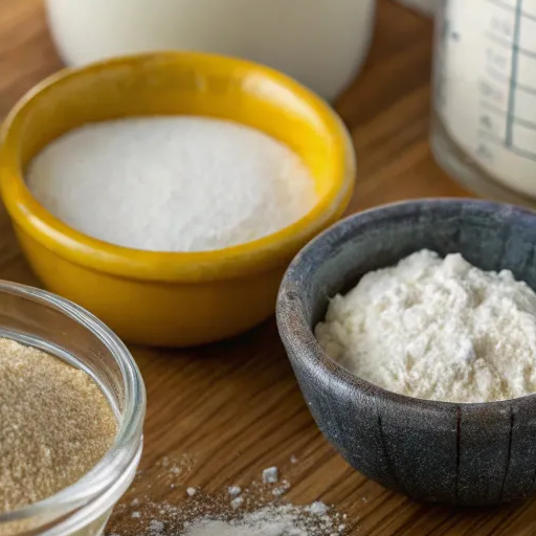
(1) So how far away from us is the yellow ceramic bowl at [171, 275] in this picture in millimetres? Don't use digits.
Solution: seven hundred thirty-three millimetres
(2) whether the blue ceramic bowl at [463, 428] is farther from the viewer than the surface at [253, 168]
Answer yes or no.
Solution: no
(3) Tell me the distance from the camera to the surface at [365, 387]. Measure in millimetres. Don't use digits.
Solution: six hundred seventy-nine millimetres
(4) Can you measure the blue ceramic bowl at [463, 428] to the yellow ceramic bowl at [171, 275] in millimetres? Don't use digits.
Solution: ninety-four millimetres
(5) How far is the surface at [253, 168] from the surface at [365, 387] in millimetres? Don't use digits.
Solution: one hundred ten millimetres
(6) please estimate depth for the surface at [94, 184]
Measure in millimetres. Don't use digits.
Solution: seven hundred seventy-two millimetres
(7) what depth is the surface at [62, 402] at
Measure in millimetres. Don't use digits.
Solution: six hundred seventy-four millimetres
